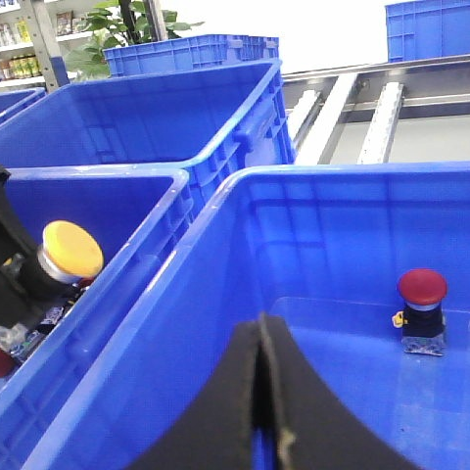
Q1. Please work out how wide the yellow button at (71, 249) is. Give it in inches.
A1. Roughly 1.6 inches

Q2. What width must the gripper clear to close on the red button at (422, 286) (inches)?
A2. Roughly 1.4 inches

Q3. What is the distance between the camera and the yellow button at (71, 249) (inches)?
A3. Roughly 11.1 inches

